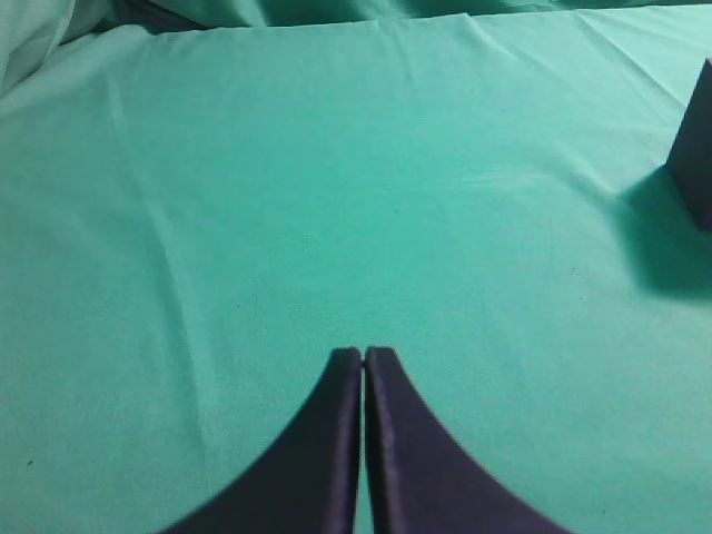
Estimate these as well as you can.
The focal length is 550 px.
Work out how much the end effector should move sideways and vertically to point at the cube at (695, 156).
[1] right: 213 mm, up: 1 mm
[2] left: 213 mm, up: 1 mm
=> 1
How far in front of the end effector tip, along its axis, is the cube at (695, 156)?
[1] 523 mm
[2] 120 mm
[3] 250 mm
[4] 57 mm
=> 3
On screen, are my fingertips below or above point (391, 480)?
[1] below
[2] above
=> 2
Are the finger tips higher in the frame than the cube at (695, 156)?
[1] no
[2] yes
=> 1
